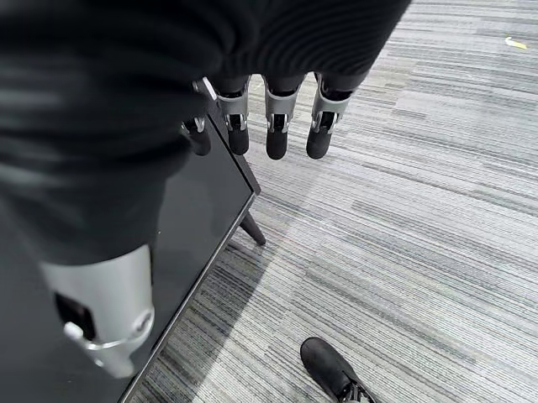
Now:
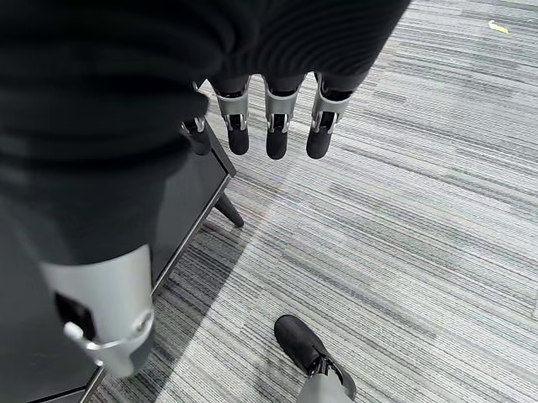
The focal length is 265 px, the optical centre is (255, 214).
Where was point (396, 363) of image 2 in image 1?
[433, 391]
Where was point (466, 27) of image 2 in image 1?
[483, 44]
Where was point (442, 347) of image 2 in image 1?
[483, 373]
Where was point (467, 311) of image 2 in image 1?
[508, 334]
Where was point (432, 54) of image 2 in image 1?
[450, 72]
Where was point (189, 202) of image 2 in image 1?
[216, 220]
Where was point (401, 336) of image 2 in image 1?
[437, 361]
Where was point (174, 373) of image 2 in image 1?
[197, 397]
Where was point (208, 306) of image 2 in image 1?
[230, 326]
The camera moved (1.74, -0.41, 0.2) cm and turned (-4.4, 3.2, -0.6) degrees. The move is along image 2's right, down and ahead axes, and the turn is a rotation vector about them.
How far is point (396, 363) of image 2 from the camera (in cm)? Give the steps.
Same point in image 1: (433, 391)
Lens distortion: small
Without the rotation = (433, 391) rotated by (4.4, -3.2, 0.6) degrees = (403, 359)
Disparity in x = 403 - 396 = 7 px, too small to triangulate
Depth by eye ~ 49.4 cm
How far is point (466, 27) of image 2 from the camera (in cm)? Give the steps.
Same point in image 1: (483, 44)
Lens distortion: small
Without the rotation = (483, 44) rotated by (4.4, -3.2, 0.6) degrees = (471, 25)
Disparity in x = 471 - 466 = 5 px, too small to triangulate
Depth by eye ~ 77.8 cm
